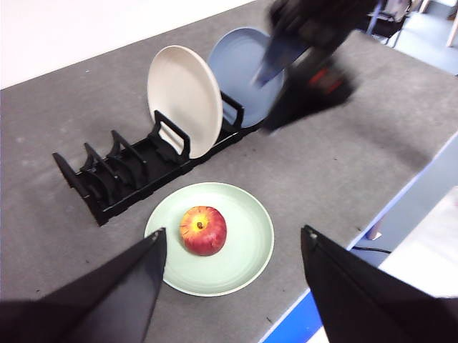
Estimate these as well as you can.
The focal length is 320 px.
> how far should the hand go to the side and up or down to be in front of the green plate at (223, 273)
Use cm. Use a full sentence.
You point straight at the green plate after moving 1.6 cm to the left and 24.3 cm down.
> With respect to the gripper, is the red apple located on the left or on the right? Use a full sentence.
From the hand's current position, the red apple is to the left.
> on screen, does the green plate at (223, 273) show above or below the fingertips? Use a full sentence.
In the shot, the green plate at (223, 273) is below the fingertips.
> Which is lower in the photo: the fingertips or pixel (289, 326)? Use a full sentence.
In the photo, pixel (289, 326) appears lower than the fingertips.
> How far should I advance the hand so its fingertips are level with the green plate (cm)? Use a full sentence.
Ignoring sideways offset, the green plate is ahead of the fingertips along the gripper's axis by 29.0 cm.
